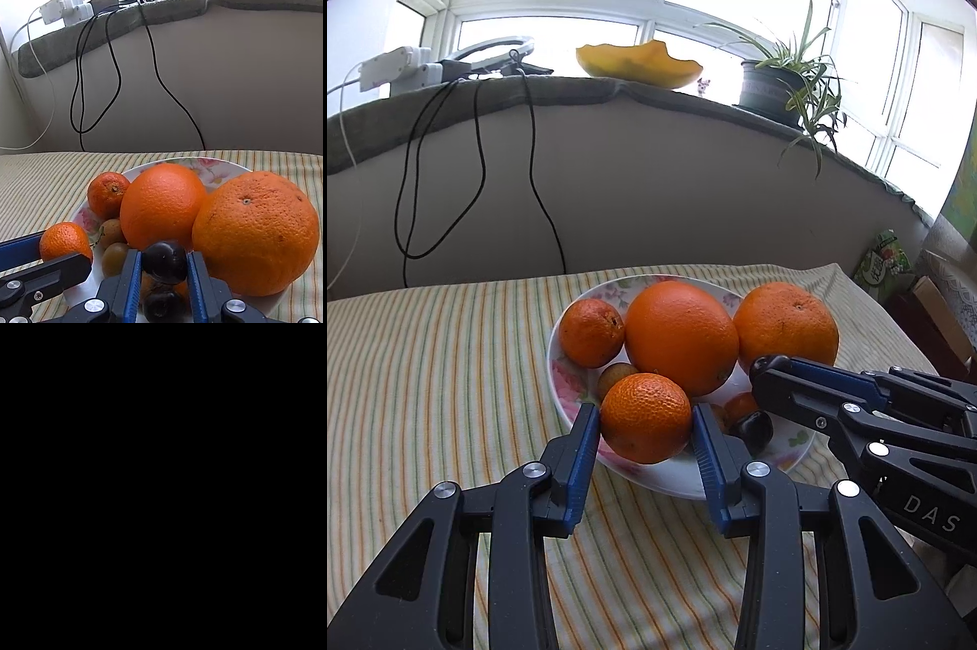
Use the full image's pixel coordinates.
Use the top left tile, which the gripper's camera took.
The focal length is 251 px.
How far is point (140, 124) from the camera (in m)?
0.467
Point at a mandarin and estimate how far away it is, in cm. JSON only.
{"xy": [65, 243], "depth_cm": 13.6}
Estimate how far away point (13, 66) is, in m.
0.458
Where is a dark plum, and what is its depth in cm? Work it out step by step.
Pixel: (164, 261)
Endpoints: (164, 241), (164, 283)
Size in pixels = 283 - 241 = 42 px
Actual size ≈ 2.1 cm
Distance from the camera = focal length · actual size / size in pixels = 251 · 2.1 / 42 = 12.6 cm
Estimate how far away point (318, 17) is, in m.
0.242
